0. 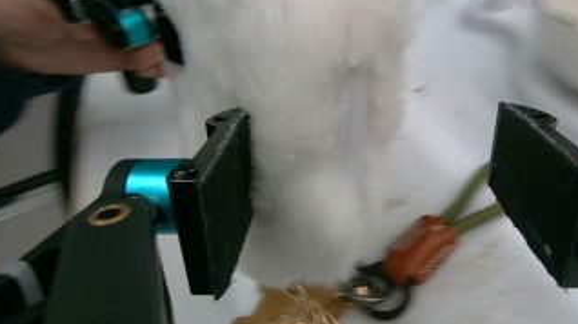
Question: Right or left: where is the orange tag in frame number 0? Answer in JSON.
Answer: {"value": "right"}

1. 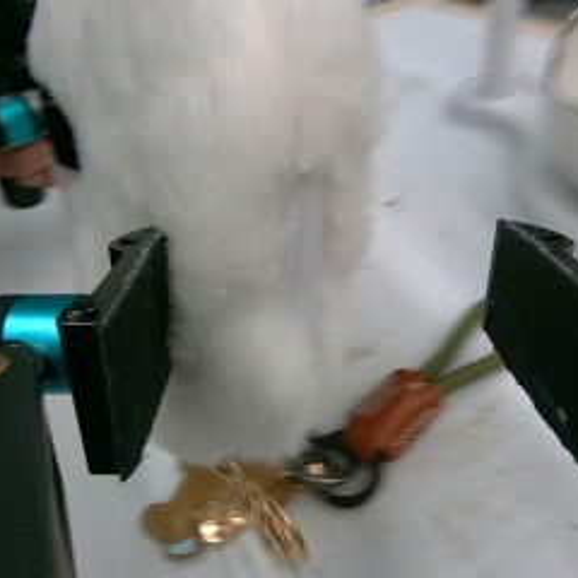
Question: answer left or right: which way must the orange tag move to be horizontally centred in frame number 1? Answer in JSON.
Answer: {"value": "left"}

